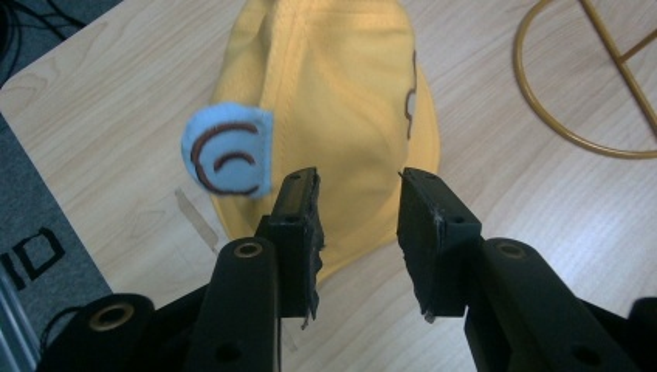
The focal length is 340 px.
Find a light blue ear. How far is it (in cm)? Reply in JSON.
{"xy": [227, 135], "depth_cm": 13.6}
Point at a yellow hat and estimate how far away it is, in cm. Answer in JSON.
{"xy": [319, 67], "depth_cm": 15.0}
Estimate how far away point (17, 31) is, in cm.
109.1
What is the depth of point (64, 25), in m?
1.084
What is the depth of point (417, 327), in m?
0.231
